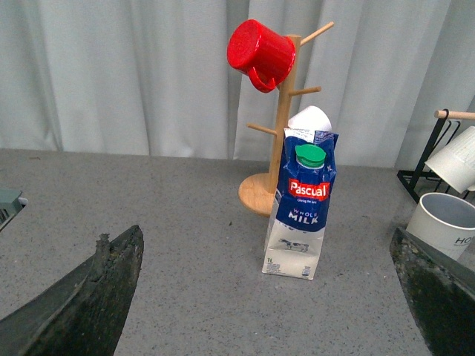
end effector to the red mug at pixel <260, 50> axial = 32.7 centimetres
